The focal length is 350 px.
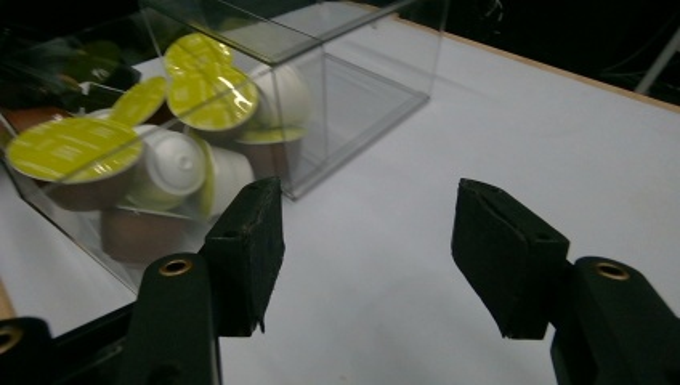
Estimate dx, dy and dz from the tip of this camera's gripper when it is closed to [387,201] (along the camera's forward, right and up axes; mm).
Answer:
(151, 27, 0)

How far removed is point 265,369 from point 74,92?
0.24 m

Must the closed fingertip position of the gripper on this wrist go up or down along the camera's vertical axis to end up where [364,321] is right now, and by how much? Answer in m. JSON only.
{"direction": "down", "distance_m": 0.068}

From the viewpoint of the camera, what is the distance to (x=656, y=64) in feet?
4.43

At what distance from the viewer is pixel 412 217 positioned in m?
0.25

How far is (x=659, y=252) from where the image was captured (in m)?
0.23

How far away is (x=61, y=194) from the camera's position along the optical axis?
0.460 feet

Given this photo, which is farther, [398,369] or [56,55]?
[56,55]

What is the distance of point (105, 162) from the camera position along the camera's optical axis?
0.481 feet

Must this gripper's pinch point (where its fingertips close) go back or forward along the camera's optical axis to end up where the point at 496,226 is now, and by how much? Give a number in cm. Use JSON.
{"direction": "back", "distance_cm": 3.2}

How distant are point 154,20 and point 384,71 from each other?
176mm

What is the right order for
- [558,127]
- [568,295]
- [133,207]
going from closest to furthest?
[568,295] < [133,207] < [558,127]

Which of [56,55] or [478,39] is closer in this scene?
[56,55]

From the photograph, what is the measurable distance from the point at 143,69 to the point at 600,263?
1.047ft

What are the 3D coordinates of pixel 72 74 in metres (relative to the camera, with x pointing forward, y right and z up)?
(0.252, -0.194, 0.086)

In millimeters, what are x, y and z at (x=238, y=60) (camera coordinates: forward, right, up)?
(274, -80, 104)

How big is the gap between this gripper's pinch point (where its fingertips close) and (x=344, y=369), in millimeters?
113

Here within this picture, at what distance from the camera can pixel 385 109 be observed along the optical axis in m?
0.30

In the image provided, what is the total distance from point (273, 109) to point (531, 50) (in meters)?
1.88

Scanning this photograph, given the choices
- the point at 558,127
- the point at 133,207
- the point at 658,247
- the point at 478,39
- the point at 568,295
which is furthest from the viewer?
the point at 478,39

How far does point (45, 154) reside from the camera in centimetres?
15.9

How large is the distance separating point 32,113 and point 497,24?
6.155 feet

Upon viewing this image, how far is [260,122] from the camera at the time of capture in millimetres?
206

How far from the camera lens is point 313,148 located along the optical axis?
0.808ft

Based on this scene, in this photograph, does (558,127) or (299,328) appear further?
(558,127)

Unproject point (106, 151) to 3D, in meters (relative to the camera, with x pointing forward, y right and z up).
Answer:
(0.169, -0.113, 0.020)

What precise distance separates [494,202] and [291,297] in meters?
0.16
